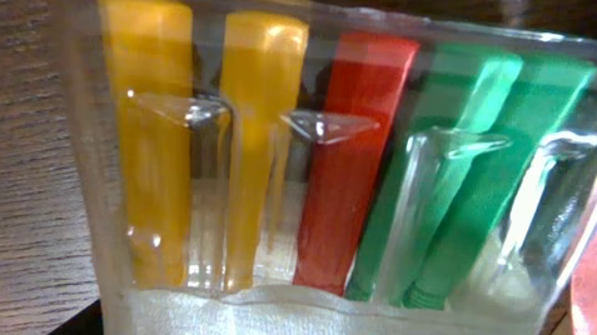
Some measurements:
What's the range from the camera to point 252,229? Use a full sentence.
From the lens, point 252,229 is about 6.4 centimeters away.
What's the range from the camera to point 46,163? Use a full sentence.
From the lens, point 46,163 is about 7.8 centimeters away.
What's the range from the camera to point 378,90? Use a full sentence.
From the lens, point 378,90 is about 5.8 centimeters away.
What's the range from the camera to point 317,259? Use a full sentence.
From the lens, point 317,259 is about 6.5 centimeters away.
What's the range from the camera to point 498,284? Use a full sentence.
From the lens, point 498,284 is about 6.6 centimeters away.
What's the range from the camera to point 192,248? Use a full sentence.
From the lens, point 192,248 is about 6.4 centimeters away.
